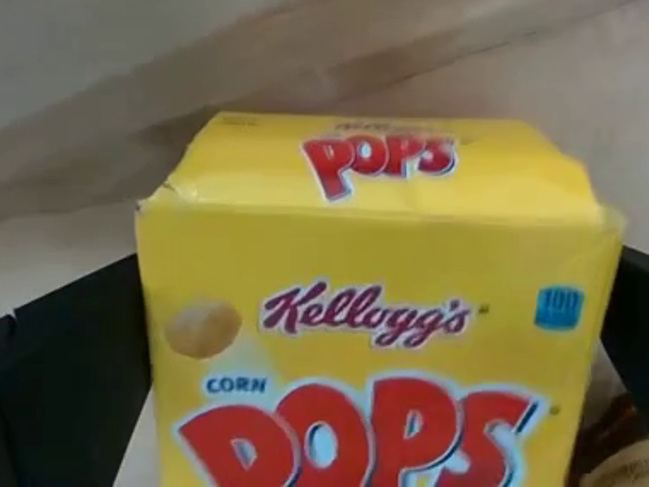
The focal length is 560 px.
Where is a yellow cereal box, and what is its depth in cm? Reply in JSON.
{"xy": [381, 253], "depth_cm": 8.1}
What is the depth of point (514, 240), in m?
0.080
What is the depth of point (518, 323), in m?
0.085
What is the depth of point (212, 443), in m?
0.093
